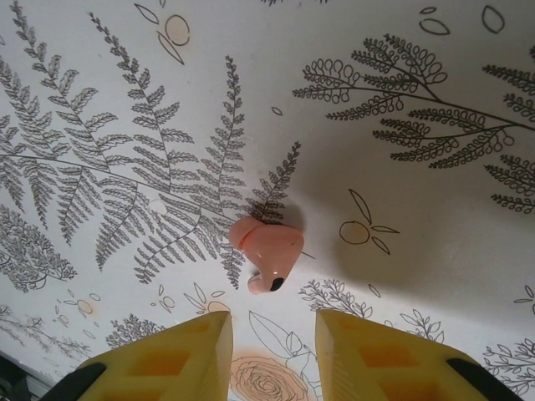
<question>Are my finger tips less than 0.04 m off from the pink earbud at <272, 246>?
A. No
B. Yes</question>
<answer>B</answer>
